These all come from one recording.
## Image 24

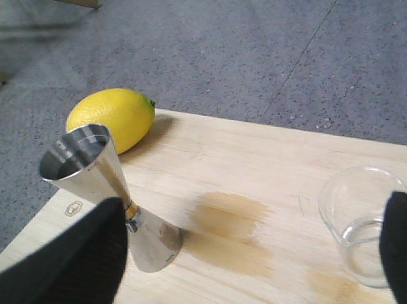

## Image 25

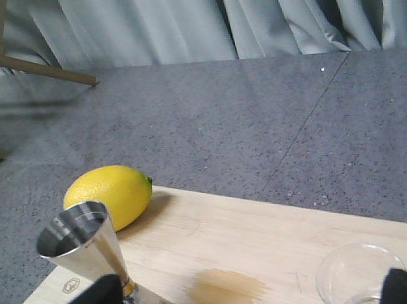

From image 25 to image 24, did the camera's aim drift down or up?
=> Down
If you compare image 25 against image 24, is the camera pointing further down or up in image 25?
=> Up
